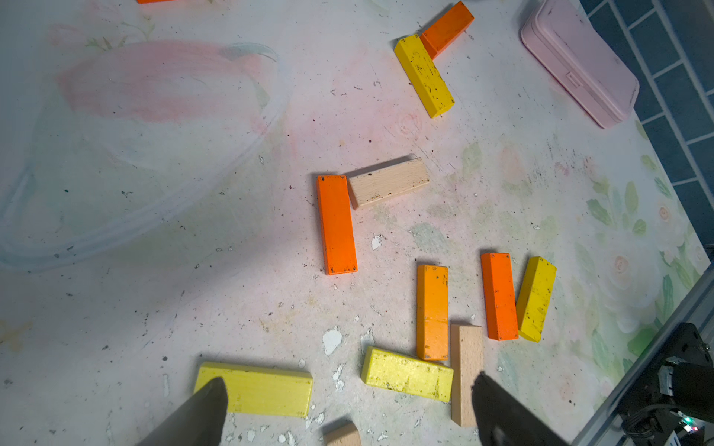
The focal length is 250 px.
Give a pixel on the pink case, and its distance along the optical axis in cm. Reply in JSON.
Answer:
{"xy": [579, 62], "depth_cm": 34.3}

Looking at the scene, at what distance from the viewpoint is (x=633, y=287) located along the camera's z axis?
35.9 centimetres

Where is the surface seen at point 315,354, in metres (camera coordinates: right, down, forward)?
(-0.031, 0.100, 0.227)

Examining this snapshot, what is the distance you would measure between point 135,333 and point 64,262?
7.2 centimetres

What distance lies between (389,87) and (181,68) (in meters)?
0.208

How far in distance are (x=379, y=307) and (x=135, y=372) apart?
20.4 centimetres

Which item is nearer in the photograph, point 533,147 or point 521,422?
point 521,422

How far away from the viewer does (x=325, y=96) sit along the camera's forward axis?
0.264 metres

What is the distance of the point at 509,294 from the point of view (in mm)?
279

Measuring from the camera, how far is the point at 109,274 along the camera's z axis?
195 mm

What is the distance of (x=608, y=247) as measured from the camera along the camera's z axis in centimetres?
35.4

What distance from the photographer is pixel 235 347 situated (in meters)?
0.211

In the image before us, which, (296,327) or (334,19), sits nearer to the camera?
(296,327)

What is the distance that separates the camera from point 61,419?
17.6 centimetres

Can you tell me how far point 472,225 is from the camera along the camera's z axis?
29.3cm

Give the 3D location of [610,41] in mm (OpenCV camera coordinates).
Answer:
(476, -334, 460)

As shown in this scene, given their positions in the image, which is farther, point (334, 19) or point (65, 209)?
point (334, 19)

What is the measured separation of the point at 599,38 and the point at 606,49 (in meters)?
0.018
